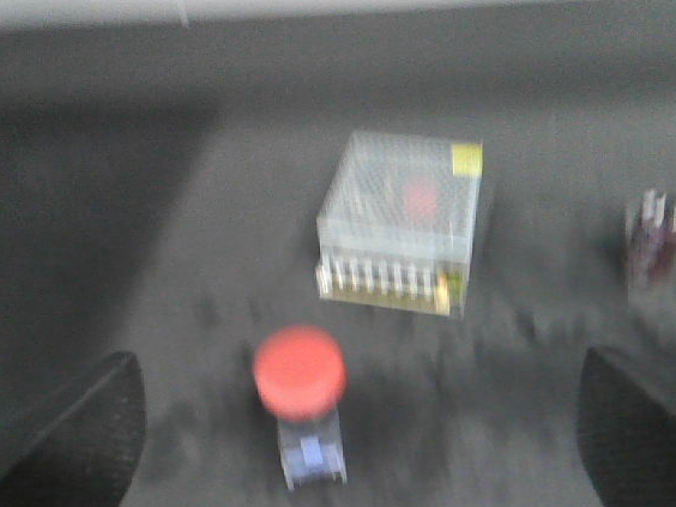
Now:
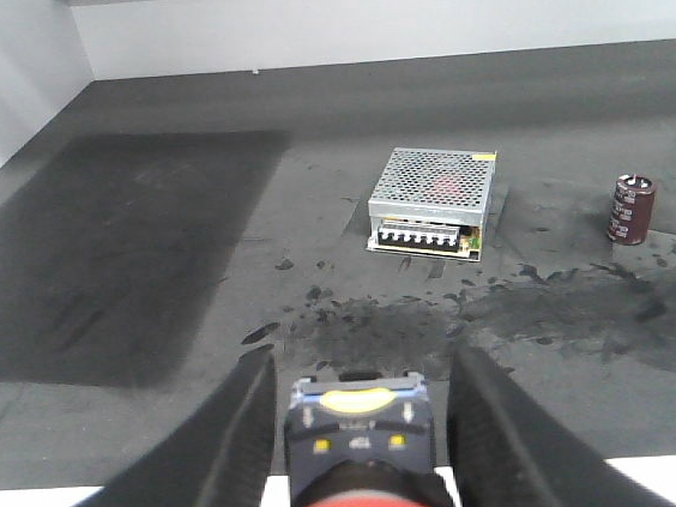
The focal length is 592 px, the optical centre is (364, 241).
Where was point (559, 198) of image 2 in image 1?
[558, 212]
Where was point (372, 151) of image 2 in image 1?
[323, 135]
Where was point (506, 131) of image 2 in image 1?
[492, 111]
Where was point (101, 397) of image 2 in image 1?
out of view
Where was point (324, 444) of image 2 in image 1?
out of view
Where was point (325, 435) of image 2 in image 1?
moved
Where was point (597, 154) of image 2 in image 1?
[602, 147]
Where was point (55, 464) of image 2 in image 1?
out of view
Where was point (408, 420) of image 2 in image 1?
moved
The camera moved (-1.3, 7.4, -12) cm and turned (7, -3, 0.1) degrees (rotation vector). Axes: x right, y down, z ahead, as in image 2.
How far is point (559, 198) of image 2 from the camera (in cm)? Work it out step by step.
In image 1: (558, 212)
Lens distortion: small
With the camera's turn undone = (558, 212) rotated by (-7, 3, -0.1) degrees = (593, 284)
Parallax in y = 284 - 198 = 86 px
Pixels from centre = 284 - 241 = 43 px
Depth = (focal length * move down - pixels from centre * move ahead) / parallax = (592 * 7.4 - 43 * (-12)) / 86 = (4380.8 - (-516)) / 86 = 4896.8 / 86 = 56.9 cm
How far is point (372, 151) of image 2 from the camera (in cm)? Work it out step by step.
In image 1: (323, 135)
Lens distortion: small
With the camera's turn undone = (323, 135) rotated by (-7, 3, -0.1) degrees = (354, 209)
Parallax in y = 209 - 151 = 58 px
Pixels from centre = 209 - 241 = -32 px
Depth = (focal length * move down - pixels from centre * move ahead) / parallax = (592 * 7.4 - (-32) * (-12)) / 58 = (4380.8 - 384) / 58 = 3996.8 / 58 = 68.9 cm
